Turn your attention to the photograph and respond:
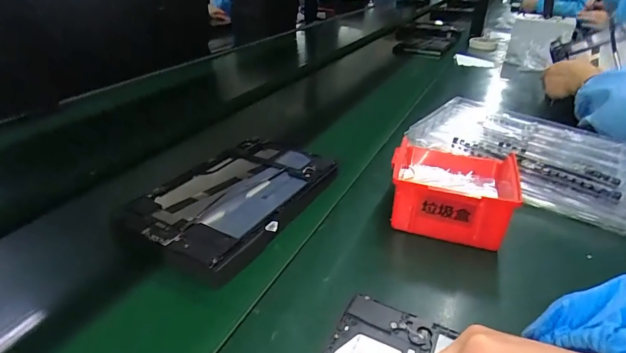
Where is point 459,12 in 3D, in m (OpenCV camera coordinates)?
(0.675, -0.753, 1.712)

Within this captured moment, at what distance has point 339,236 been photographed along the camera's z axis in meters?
0.399

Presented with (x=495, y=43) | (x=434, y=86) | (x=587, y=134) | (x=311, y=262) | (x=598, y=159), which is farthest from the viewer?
(x=495, y=43)

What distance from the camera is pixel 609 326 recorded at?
0.205 metres

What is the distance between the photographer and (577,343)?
0.214 m

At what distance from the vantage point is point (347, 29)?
4.989ft

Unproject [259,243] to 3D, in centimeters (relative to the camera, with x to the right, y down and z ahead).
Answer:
(-5.4, 6.8, 37.8)

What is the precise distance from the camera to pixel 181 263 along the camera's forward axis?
34.8cm

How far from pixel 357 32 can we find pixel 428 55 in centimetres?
55.6

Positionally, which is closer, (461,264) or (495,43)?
(461,264)

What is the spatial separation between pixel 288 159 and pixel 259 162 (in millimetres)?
40

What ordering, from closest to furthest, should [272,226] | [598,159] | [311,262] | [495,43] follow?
[311,262] → [272,226] → [598,159] → [495,43]

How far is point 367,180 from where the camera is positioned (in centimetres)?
50.5

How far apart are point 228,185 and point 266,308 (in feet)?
0.595

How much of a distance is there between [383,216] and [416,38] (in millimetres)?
989

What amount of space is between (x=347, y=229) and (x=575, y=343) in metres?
0.229

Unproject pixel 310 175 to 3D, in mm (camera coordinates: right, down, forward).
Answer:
(-3, -1, 472)

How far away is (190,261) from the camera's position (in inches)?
13.78

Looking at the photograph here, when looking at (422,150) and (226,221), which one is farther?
(422,150)

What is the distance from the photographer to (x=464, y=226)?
1.257 feet

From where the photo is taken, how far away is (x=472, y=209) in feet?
1.215

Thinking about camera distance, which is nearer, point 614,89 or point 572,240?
point 572,240

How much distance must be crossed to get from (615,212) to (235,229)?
419mm
